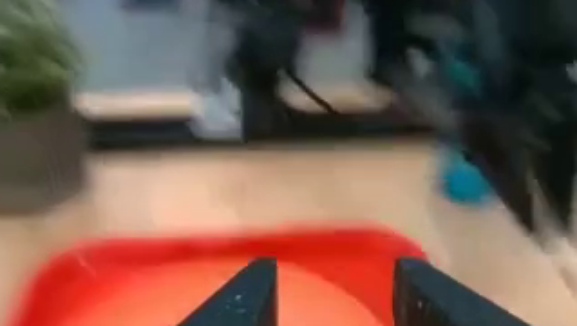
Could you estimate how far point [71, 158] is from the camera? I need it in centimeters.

63 centimeters

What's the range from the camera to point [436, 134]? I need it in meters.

0.76 meters

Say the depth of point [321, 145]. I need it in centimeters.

74 centimeters

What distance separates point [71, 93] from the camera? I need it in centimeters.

60 centimeters

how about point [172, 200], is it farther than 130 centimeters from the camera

no

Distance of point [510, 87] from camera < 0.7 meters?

yes

